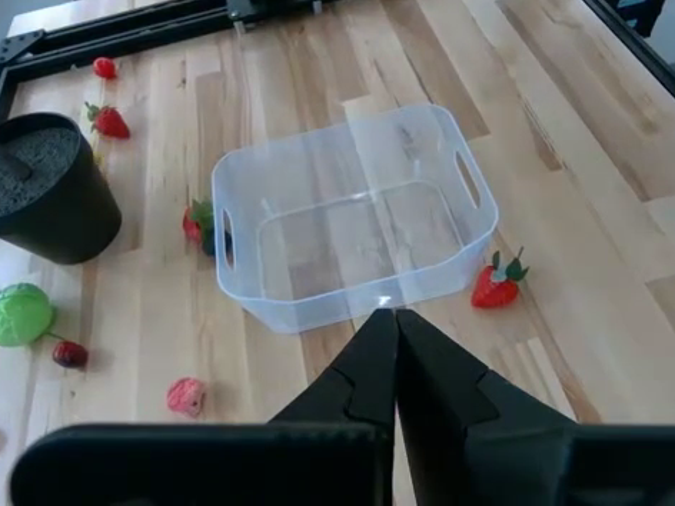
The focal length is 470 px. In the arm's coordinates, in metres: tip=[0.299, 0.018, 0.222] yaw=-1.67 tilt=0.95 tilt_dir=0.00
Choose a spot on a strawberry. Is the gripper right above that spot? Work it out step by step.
Strawberry: at (494, 293)
Going straight down, the gripper lands at: (429, 480)
Offset right in the image ≈ 0.059 m
Offset up in the image ≈ 0.123 m
Image right, in the arm's axes = (cos(yaw), sin(yaw)) = (cos(-1.67), sin(-1.67)) = (-0.099, -0.995)
Image up, in the arm's axes = (-sin(yaw), cos(yaw)) = (0.995, -0.099)
Move = offset right · image right + offset up · image up = 0.059 · (-0.099, -0.995) + 0.123 · (0.995, -0.099) = (0.117, -0.071) m
Goal = tip + move = (0.299, 0.018) + (0.117, -0.071) = (0.416, -0.053) m
Length of the move = √(0.117² + (-0.071)²) = 0.137 m
Lined up (within 0.02 m)? 0.137 ≥ 0.02, so no
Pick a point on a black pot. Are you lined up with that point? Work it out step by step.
Black pot: at (65, 226)
Going straight down, the gripper lands at: (429, 480)
Offset right in the image ≈ -0.284 m
Offset up in the image ≈ 0.189 m
Image right, in the arm's axes = (cos(yaw), sin(yaw)) = (cos(-1.67), sin(-1.67)) = (-0.099, -0.995)
Image up, in the arm's axes = (-sin(yaw), cos(yaw)) = (0.995, -0.099)
Move = offset right · image right + offset up · image up = -0.284 · (-0.099, -0.995) + 0.189 · (0.995, -0.099) = (0.216, 0.264) m
Goal = tip + move = (0.299, 0.018) + (0.216, 0.264) = (0.515, 0.282) m
Length of the move = √(0.216² + 0.264²) = 0.341 m
Lined up (within 0.02 m)? 0.341 ≥ 0.02, so no
